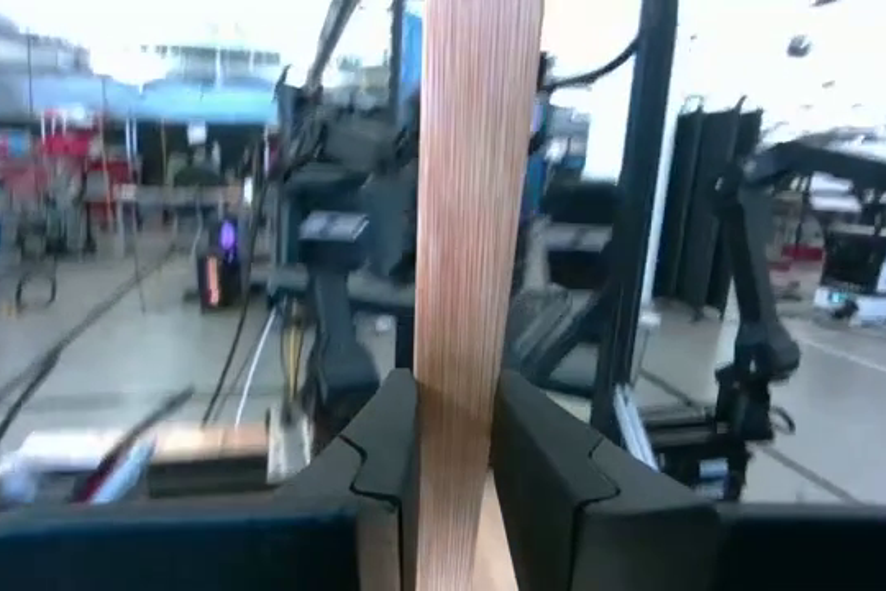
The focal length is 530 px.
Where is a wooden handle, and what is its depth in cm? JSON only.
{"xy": [479, 33], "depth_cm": 7.6}
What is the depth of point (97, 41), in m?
4.326
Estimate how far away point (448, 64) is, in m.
0.077
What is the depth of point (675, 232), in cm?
424.9
